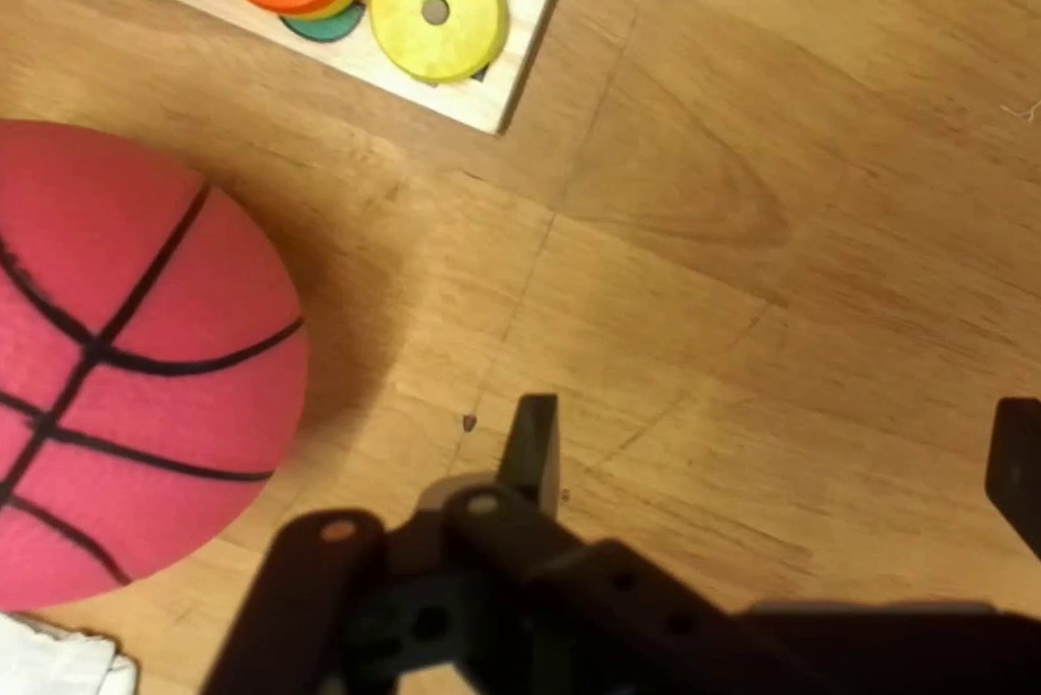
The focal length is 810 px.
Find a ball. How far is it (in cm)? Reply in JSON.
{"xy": [93, 376], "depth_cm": 16.0}
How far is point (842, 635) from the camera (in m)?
0.09
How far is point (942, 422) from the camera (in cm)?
27.8
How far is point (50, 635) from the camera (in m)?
0.28
